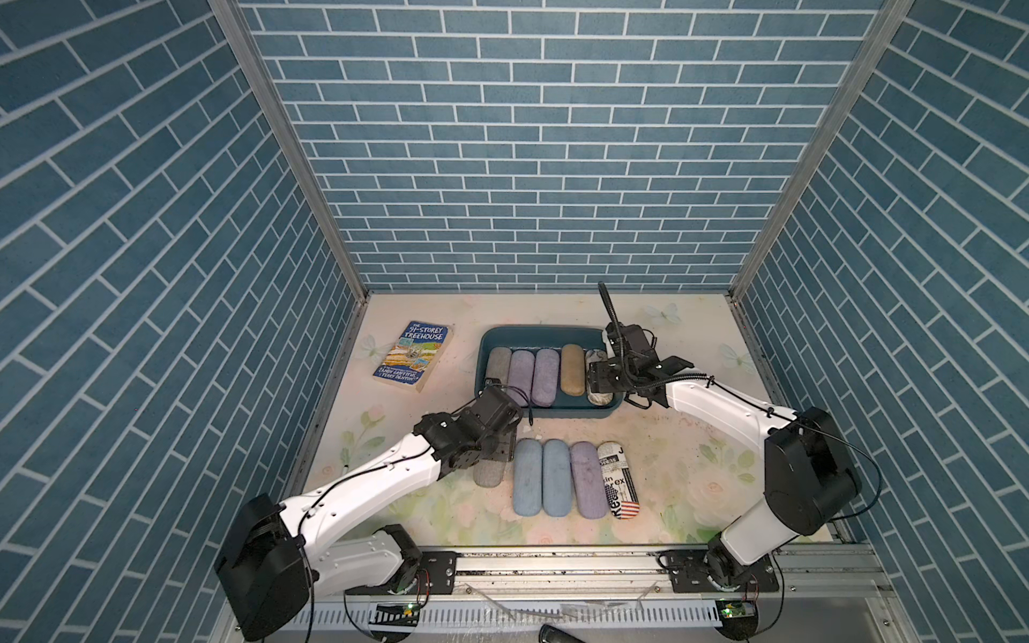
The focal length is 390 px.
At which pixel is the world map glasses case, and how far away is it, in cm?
(598, 398), 96.6 cm
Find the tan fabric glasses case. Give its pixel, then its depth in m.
(572, 355), 1.053 m
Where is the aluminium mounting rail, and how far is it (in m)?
(829, 573), 0.774 m
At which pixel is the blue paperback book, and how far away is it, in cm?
(412, 358), 104.3 cm
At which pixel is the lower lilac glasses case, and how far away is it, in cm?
(593, 499), 81.1 cm
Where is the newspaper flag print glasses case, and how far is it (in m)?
(619, 488), 0.826 m
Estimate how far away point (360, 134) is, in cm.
89.4
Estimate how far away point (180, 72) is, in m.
0.629
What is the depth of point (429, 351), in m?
1.056
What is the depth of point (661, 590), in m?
0.740
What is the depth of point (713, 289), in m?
1.278
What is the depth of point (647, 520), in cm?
82.3
